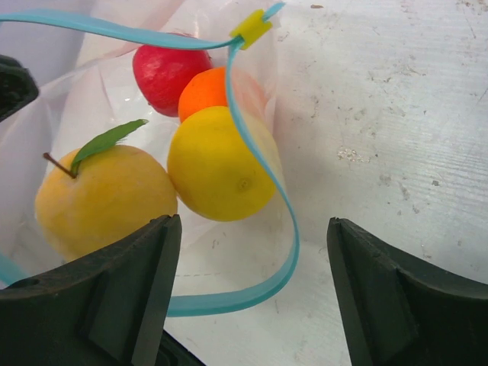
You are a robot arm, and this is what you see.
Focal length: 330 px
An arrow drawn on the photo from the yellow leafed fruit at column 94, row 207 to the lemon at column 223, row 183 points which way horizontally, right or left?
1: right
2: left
1

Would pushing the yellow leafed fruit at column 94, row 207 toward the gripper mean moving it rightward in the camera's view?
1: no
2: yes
2

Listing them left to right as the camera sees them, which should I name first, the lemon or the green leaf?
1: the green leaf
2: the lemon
1

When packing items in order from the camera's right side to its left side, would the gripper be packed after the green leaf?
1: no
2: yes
1

